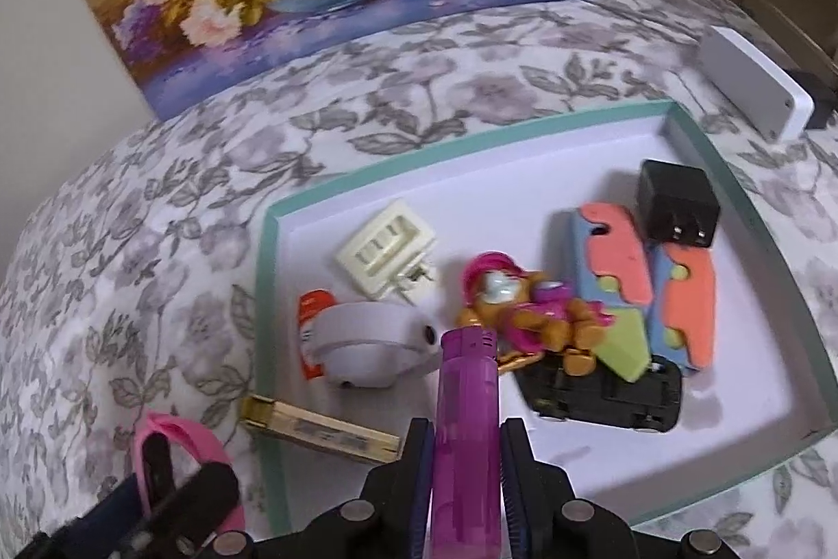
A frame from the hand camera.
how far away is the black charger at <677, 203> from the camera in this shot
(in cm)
The depth is 18.6 cm.
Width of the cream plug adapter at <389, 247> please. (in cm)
roughly 5.1 cm
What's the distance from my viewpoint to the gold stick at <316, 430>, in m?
Close to 0.184 m.
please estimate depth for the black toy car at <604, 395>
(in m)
Looks like 0.176 m.
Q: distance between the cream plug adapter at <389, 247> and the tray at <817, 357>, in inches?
Roughly 9.6 in.
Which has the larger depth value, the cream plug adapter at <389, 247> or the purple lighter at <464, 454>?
The cream plug adapter is farther.
